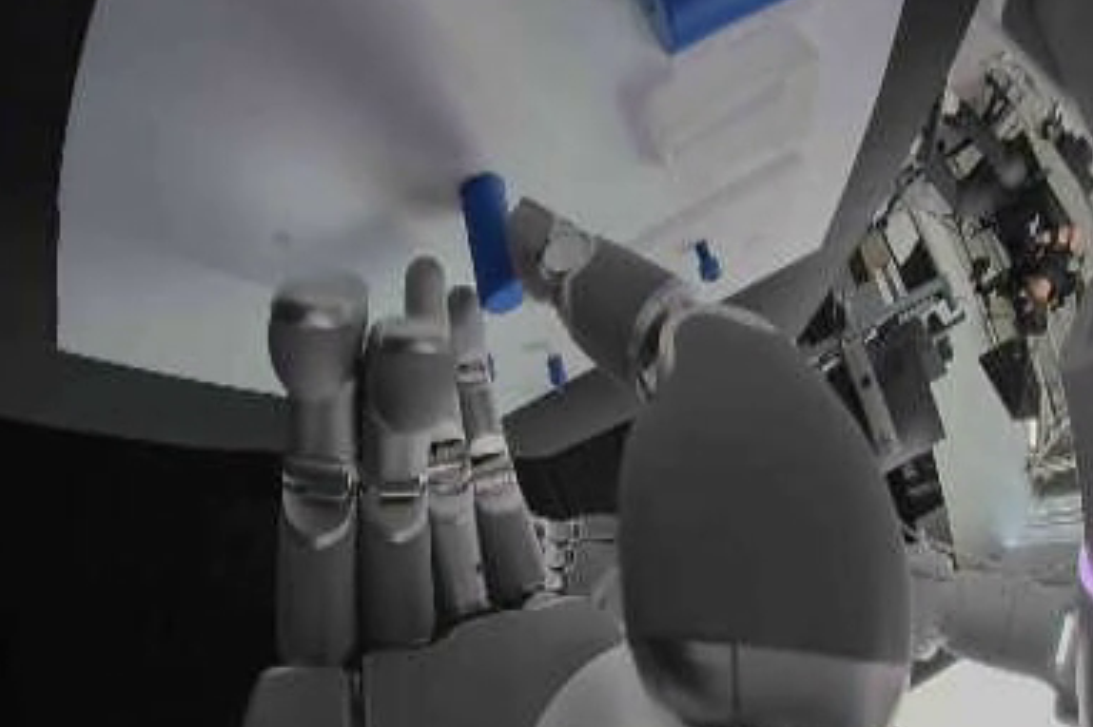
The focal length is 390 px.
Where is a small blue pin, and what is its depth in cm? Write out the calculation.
Pixel: (486, 243)
Opposite edges: (479, 176), (502, 311)
Apparent size = √((502 − 479)² + (311 − 176)²) = 137 px
Real size ≈ 4.1 cm
Distance from the camera = focal length × real size ÷ apparent size = 390 × 4.1 ÷ 137 = 11.7 cm
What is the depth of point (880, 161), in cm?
20.6
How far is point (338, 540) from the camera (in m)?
0.069
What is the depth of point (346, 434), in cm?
7.1
